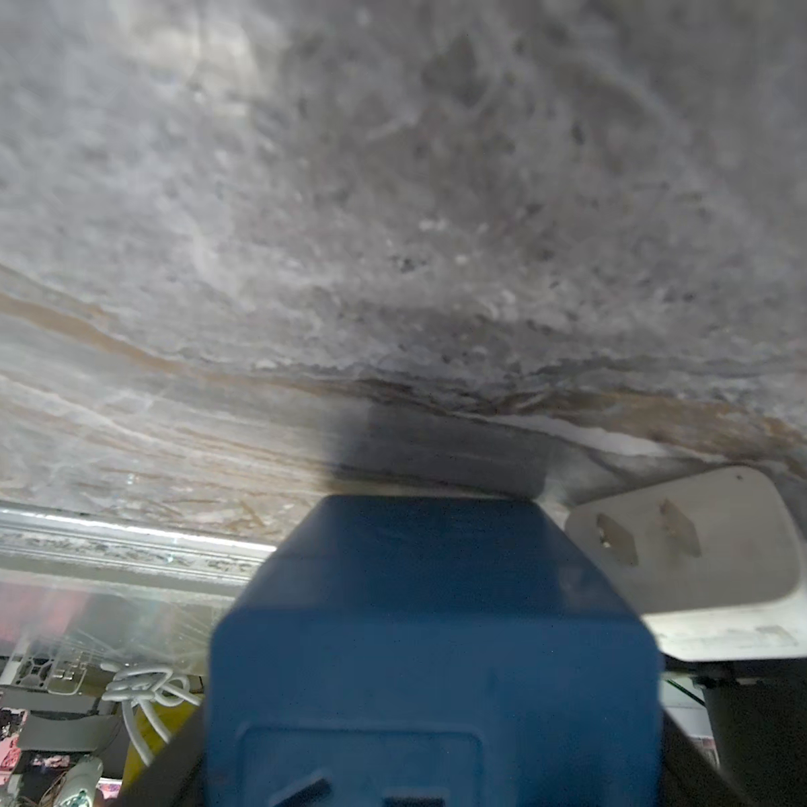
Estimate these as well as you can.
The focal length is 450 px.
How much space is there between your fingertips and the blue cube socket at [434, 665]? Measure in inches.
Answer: 1.5 in
